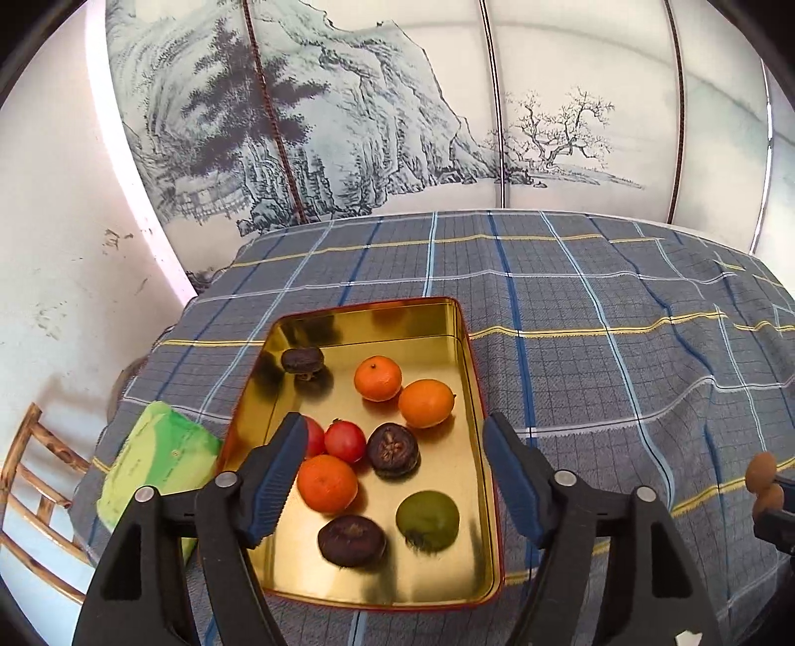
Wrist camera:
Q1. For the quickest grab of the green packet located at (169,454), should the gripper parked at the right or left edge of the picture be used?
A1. Left.

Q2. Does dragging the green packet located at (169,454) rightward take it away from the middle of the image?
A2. No.

